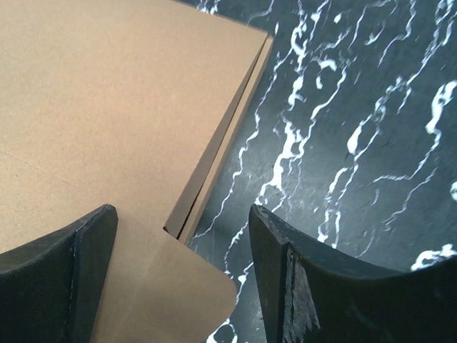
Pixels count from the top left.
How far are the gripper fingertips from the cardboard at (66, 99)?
around 4.0 in
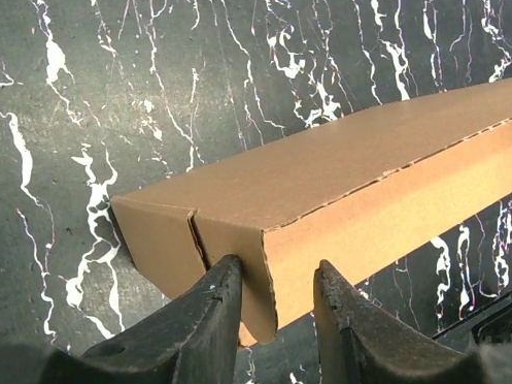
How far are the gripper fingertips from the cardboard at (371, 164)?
around 2.5 in
